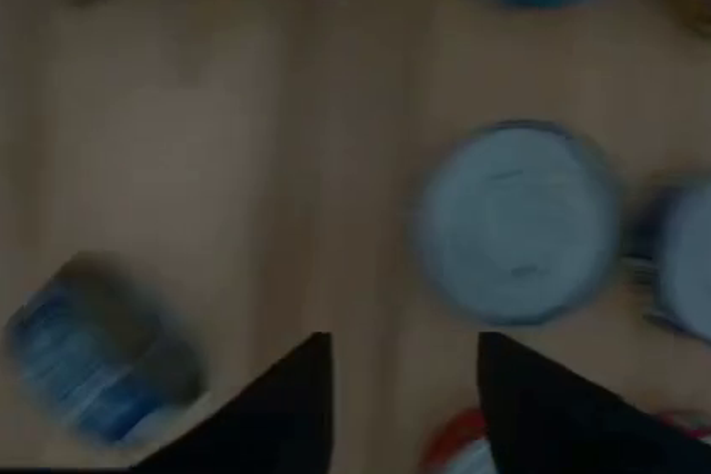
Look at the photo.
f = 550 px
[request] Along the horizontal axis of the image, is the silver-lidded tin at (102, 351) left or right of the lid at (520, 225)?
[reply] Left
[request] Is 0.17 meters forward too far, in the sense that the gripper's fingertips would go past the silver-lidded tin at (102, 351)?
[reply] Yes
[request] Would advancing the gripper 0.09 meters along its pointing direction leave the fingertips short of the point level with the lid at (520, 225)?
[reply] Yes
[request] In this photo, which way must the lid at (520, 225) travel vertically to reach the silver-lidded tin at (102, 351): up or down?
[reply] Down
